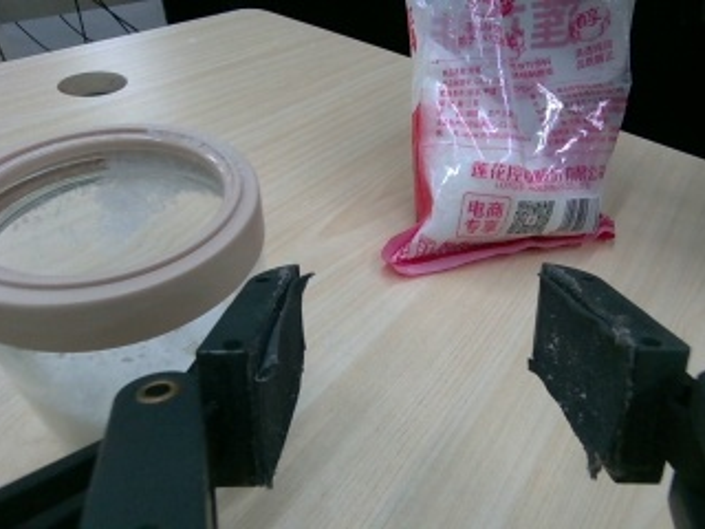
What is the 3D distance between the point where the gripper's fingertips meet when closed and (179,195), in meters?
0.088

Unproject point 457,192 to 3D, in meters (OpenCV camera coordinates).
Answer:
(0.053, -0.036, 0.239)

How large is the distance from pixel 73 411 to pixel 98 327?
0.043 meters

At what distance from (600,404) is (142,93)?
399mm

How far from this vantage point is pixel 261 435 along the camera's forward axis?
0.073m

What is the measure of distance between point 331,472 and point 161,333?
0.087 m

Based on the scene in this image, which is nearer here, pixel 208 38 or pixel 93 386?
pixel 93 386

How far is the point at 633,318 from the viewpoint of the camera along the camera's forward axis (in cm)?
7.6

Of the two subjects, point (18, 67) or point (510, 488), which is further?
point (18, 67)

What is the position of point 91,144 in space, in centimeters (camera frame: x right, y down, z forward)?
(-7.7, -3.6, 14.7)

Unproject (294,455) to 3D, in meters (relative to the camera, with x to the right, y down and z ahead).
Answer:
(-0.021, 0.069, 0.174)

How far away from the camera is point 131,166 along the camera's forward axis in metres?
0.155

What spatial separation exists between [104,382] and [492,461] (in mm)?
133

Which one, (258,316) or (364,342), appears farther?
(364,342)

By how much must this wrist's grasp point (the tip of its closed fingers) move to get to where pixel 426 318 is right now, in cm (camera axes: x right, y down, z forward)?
(1.8, 1.8, 11.3)

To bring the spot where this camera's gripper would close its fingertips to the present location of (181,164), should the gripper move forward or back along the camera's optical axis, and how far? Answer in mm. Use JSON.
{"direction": "forward", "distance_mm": 41}

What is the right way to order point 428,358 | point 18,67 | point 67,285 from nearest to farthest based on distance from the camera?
1. point 67,285
2. point 428,358
3. point 18,67

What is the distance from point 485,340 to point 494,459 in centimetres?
5.7

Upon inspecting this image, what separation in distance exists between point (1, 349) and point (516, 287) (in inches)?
8.32

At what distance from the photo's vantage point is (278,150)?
33.0cm

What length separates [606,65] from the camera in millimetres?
248

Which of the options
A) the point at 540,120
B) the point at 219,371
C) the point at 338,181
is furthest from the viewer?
the point at 338,181

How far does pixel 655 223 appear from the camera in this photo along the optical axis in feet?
0.969

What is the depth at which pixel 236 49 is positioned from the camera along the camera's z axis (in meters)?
0.469

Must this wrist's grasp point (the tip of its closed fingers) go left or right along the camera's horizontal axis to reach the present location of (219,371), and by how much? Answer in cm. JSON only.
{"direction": "left", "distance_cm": 3.6}

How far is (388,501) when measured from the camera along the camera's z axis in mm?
163

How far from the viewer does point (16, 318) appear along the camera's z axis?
10.4 cm
